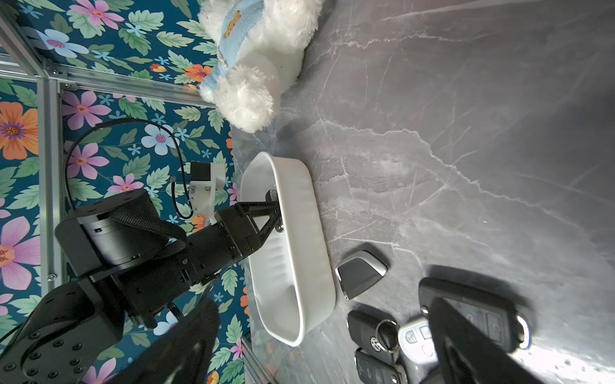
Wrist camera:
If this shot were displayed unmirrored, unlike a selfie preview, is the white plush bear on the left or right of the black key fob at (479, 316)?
Left.
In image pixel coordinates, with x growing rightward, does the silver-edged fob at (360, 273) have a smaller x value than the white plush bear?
No.
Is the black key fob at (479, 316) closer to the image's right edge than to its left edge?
Yes.
